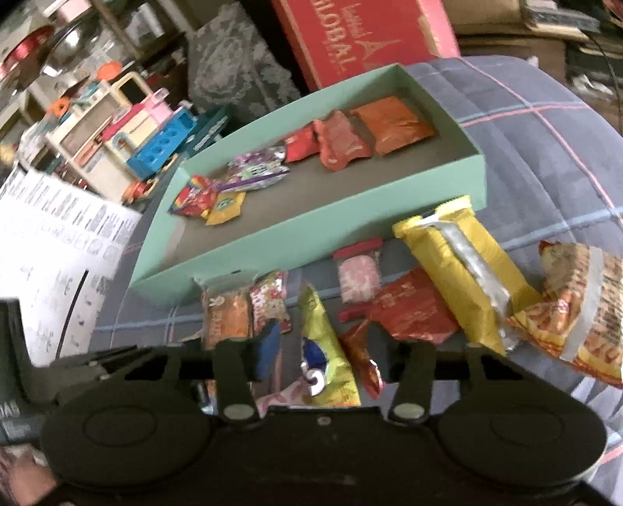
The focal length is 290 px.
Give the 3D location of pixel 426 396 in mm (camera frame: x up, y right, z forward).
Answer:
(-33, 24, 59)

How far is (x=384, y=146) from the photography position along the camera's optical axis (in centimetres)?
28.7

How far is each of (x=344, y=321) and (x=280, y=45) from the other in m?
0.862

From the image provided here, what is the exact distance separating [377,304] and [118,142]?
0.979 m

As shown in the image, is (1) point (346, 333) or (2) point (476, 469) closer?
(2) point (476, 469)

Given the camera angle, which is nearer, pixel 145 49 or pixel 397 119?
pixel 397 119

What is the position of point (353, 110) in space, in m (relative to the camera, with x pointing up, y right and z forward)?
(0.194, 0.041, 0.349)

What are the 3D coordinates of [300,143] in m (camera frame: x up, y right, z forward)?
(0.148, -0.029, 0.359)

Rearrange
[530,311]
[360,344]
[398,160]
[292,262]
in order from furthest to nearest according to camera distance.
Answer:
[398,160], [292,262], [360,344], [530,311]

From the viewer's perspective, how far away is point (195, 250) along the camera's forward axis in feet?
1.175

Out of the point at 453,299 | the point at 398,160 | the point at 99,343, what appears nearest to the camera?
the point at 453,299

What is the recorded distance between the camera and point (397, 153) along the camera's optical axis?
0.962 feet

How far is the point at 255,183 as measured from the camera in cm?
34.0

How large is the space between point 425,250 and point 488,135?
0.182 meters

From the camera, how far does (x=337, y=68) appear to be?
524 millimetres

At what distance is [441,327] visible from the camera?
165mm

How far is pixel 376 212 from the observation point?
0.710 feet

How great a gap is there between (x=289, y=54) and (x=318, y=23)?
1.005 ft

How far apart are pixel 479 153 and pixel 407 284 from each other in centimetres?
10.9

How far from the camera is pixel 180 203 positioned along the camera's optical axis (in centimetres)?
38.7

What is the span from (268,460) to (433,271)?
16.1 centimetres

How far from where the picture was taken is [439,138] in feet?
0.906
